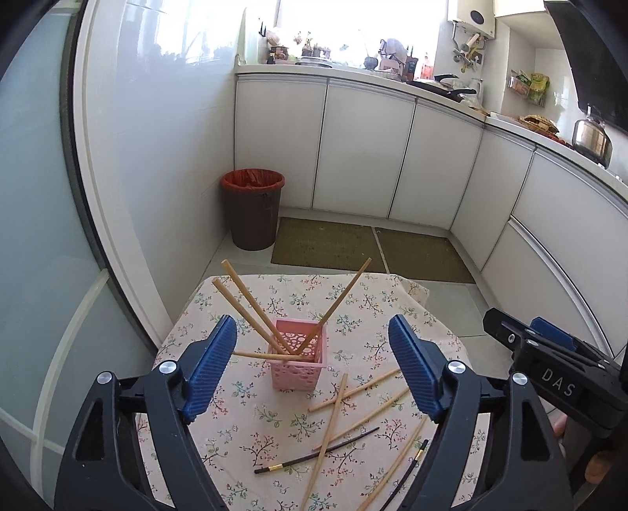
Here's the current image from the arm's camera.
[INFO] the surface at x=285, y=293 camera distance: 0.508 m
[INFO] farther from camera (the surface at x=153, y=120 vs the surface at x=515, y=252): The surface at x=515, y=252
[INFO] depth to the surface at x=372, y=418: 0.317 m
